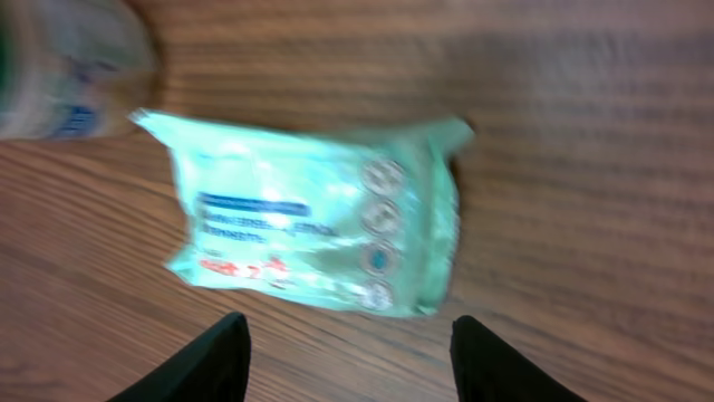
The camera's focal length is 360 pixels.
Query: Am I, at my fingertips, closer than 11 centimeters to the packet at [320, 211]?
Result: yes
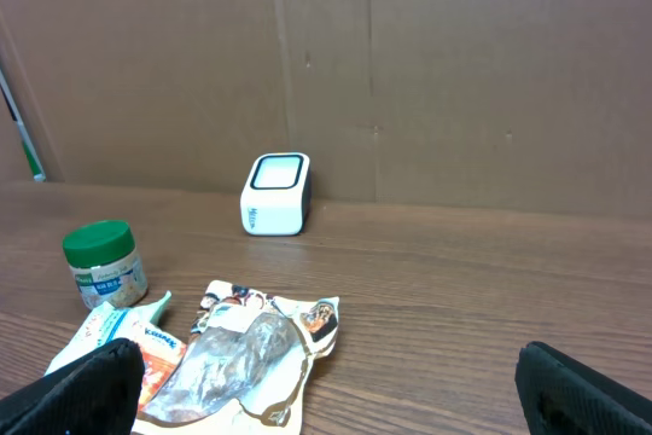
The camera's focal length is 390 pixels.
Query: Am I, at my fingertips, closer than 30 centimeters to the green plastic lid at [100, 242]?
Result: no
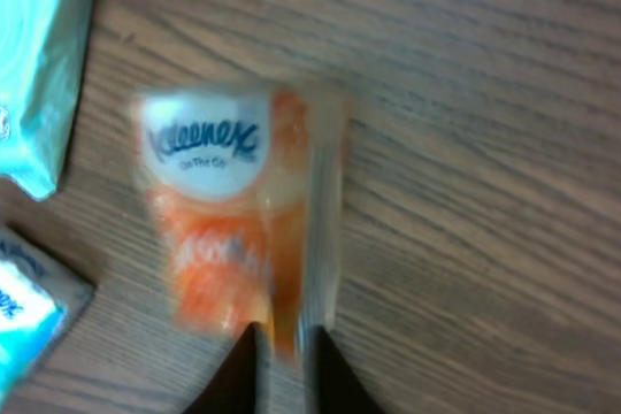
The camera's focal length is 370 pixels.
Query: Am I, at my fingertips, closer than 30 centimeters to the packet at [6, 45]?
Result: yes
